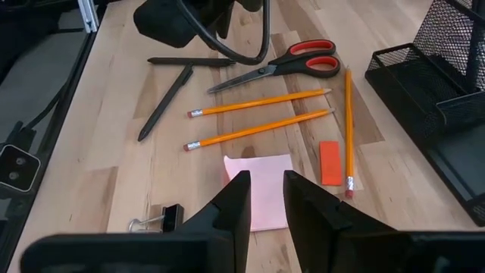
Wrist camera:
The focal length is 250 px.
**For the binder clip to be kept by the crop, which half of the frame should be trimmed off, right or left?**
Right

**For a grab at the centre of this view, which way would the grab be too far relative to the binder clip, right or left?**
Right

